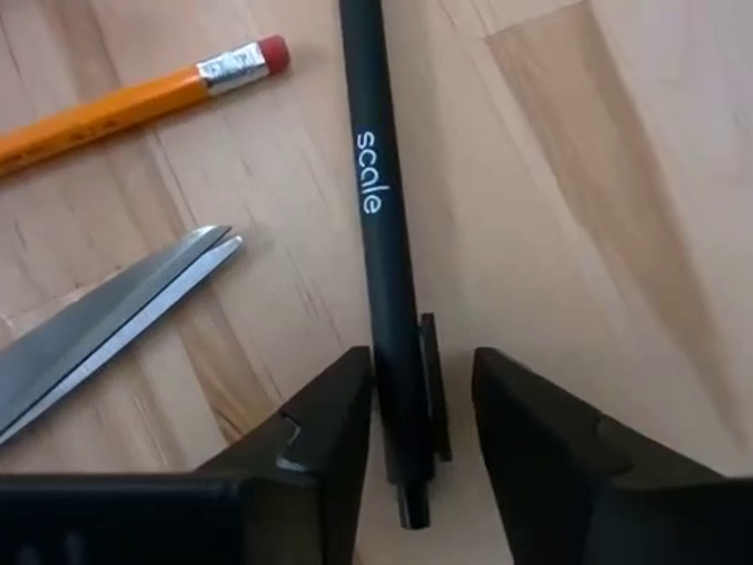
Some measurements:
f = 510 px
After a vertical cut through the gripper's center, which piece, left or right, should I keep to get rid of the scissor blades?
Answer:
right
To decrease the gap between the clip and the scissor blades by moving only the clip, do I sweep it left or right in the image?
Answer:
left
